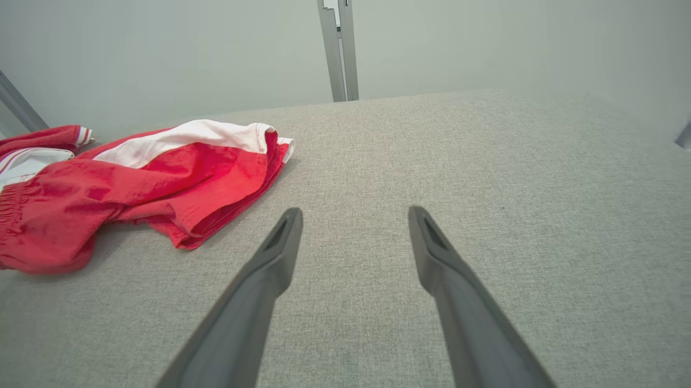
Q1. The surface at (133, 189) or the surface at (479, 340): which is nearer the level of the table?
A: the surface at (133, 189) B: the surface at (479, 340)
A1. A

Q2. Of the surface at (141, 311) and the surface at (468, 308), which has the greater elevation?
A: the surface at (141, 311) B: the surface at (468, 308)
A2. B

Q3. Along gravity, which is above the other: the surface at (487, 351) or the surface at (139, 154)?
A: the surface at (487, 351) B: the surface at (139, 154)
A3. A

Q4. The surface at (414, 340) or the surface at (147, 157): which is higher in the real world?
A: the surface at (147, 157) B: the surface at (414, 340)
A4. A

